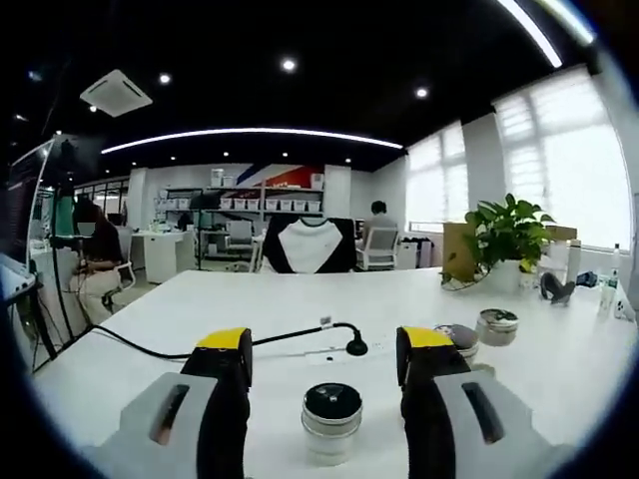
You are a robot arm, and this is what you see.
1. For this image, is the camera closer to point (401, 254) or not, when compared with point (403, 280)? Reply YES or NO.
NO
2. Which is closer: point (381, 109), point (427, 402)?
point (427, 402)
3. How far away from the viewer does point (335, 202) sit (m)? Leave out the unit.
5.00
4. Tell me how far it is between point (335, 202) and point (272, 259). [m] Leave out the unit.
4.13
5. I'm wondering how far point (427, 402) is from point (419, 247). [m] Leave out the unit.
3.37
